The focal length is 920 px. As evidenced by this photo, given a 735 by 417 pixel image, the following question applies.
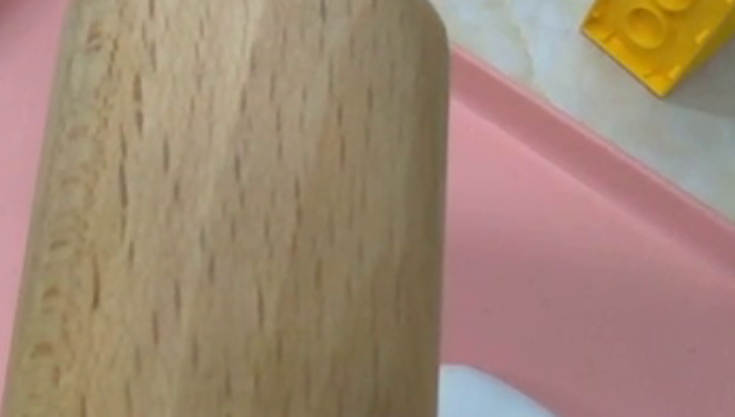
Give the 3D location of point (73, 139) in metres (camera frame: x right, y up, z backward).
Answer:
(-0.022, 0.005, -0.069)

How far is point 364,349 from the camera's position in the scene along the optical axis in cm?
6.2

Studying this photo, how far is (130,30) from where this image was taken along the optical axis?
7.1cm

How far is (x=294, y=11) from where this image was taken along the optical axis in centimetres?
7.1

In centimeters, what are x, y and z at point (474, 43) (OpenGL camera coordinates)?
(3.0, 4.7, -28.2)

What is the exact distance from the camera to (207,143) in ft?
0.211

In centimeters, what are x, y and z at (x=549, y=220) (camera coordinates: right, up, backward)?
(4.8, -0.4, -26.0)

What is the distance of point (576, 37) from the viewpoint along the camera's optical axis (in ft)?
0.942

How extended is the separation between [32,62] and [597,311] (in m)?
0.169

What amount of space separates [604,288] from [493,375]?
0.040 m

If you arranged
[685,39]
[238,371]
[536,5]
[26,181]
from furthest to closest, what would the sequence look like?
[536,5], [685,39], [26,181], [238,371]

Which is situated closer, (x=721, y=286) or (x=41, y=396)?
(x=41, y=396)

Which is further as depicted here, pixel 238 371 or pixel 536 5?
pixel 536 5

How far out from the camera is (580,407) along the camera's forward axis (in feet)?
0.781

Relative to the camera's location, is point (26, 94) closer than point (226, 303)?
No

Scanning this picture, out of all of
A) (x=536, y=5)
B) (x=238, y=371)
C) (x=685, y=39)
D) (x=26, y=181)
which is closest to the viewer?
(x=238, y=371)

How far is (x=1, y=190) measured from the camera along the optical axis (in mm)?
239

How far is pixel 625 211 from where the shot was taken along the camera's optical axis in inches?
10.36

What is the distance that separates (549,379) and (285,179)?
189mm

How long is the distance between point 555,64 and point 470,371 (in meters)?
0.101

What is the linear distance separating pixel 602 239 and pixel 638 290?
0.017 metres

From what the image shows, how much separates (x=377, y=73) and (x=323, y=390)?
26 millimetres

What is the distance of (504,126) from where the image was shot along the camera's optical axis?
0.270 m
